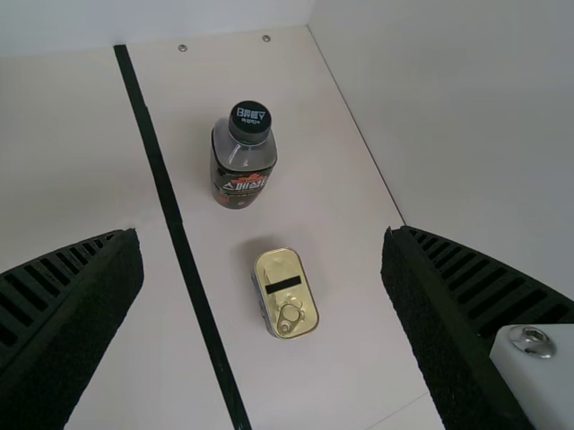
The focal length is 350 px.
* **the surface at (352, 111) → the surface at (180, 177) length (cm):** 29
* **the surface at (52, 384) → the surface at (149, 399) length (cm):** 36
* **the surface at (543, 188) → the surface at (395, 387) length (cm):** 29
